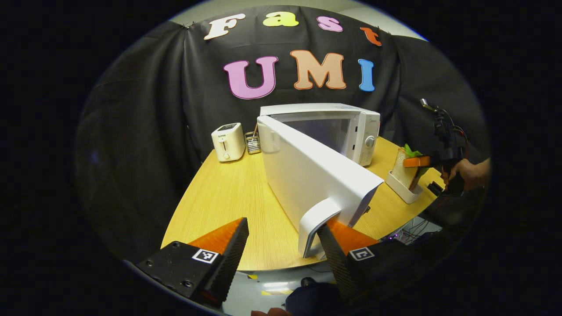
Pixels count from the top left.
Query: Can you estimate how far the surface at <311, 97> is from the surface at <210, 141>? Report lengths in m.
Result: approx. 0.67 metres
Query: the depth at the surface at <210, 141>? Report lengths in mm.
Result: approx. 771 millimetres
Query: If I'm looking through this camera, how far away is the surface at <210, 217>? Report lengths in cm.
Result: approx. 32 centimetres
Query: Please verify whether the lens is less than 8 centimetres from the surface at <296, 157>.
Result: no
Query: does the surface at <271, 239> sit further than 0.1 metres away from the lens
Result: yes
